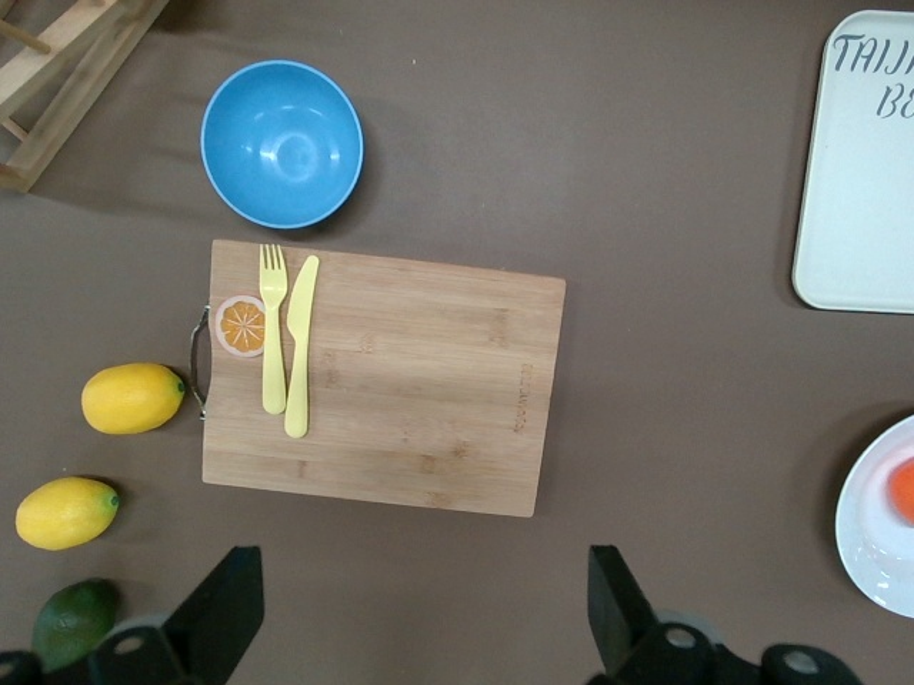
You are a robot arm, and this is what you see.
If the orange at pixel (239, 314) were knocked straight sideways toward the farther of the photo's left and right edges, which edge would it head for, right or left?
Right.
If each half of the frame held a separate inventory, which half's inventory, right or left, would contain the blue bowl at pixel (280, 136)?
Left.
